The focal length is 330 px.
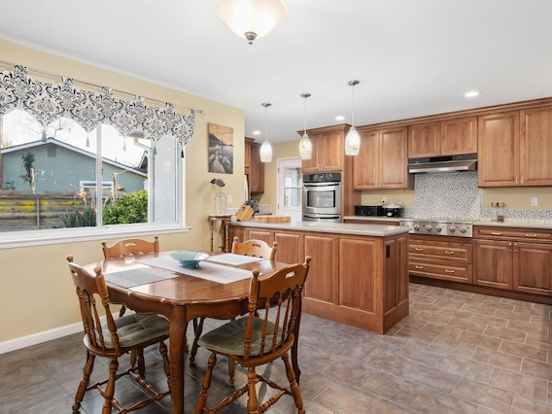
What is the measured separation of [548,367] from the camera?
2.31m

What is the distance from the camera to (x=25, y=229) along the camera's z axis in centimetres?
277

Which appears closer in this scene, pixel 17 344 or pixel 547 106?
pixel 17 344

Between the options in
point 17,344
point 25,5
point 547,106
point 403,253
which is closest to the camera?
point 25,5

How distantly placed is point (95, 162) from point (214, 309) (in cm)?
240

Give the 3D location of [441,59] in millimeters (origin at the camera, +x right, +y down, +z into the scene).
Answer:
(1477, -1313, 2925)

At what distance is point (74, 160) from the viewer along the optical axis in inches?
120

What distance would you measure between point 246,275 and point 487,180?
391 cm

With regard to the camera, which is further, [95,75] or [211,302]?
[95,75]

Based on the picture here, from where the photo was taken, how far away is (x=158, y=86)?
351 centimetres

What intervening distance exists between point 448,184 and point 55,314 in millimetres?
5116

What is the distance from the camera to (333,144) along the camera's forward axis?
5518 millimetres

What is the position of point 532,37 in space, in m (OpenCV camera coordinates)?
(1.96, -1.30, 2.52)

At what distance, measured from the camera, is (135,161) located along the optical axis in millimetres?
3510

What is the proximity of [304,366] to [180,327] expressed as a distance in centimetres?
119

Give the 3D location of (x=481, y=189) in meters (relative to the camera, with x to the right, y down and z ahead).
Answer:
(2.91, -0.24, 4.64)

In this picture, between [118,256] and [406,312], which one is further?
[406,312]

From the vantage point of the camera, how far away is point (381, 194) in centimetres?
559

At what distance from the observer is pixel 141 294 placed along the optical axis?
1.57 metres

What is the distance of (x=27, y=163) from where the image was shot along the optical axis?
2.79m

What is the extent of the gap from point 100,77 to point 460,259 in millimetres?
4618

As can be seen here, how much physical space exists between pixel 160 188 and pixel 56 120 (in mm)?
1179

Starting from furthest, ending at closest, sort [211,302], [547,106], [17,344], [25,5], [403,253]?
[547,106] > [403,253] > [17,344] > [25,5] > [211,302]
